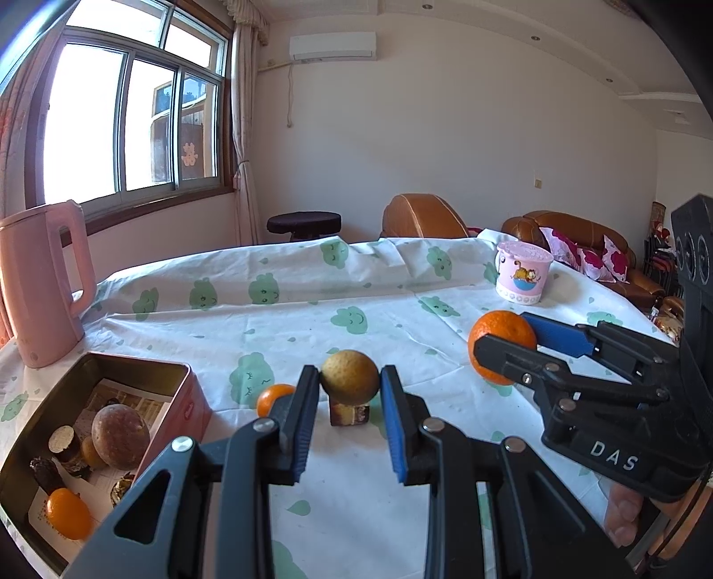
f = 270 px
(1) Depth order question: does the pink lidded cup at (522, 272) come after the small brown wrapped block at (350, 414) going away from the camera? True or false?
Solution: True.
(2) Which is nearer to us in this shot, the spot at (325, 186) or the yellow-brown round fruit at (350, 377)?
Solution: yellow-brown round fruit at (350, 377)
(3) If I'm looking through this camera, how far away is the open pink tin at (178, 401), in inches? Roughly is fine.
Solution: 6
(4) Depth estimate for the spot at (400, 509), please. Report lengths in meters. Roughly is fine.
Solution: 0.13
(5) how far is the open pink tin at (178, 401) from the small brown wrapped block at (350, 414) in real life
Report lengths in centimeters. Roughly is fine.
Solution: 12
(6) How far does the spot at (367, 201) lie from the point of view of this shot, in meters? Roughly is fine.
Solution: 2.36
